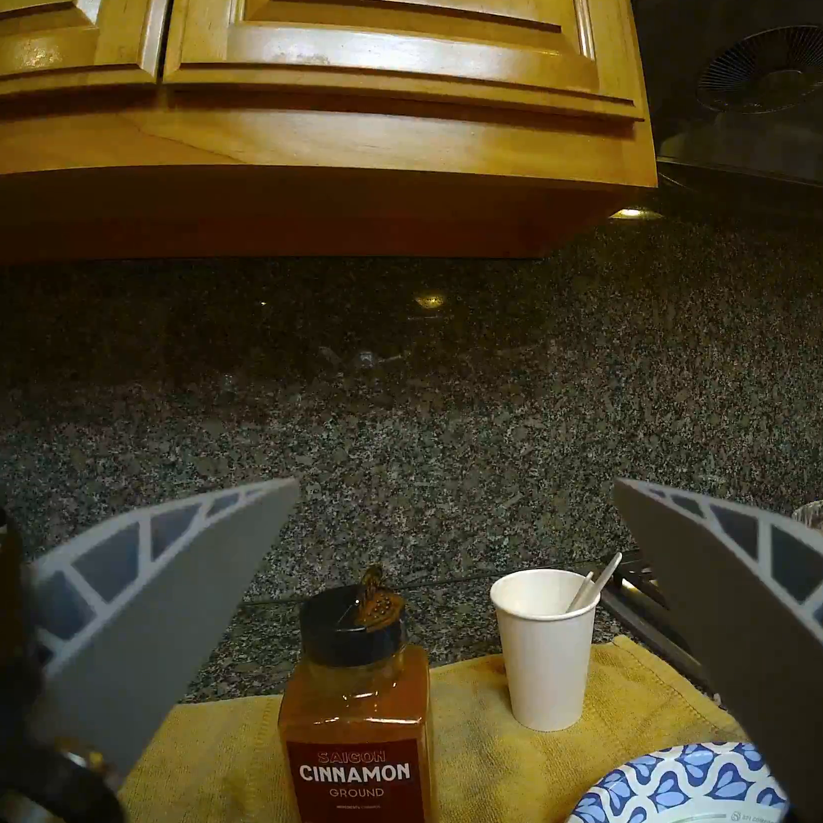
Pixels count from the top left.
Which way would you flick the paper cup seen at (545, 640), right or left from the camera's view, to widen its gap to the cinnamon bottle seen at (354, 726)?
right
For someone facing the lens head-on, which arm, left or right, would have to reach across their body to touch the paper cup seen at (545, 640)?
right
Moving straight from the camera at a steady speed, which of the paper cup seen at (545, 640) or the cinnamon bottle seen at (354, 726) would be reached later?
the paper cup
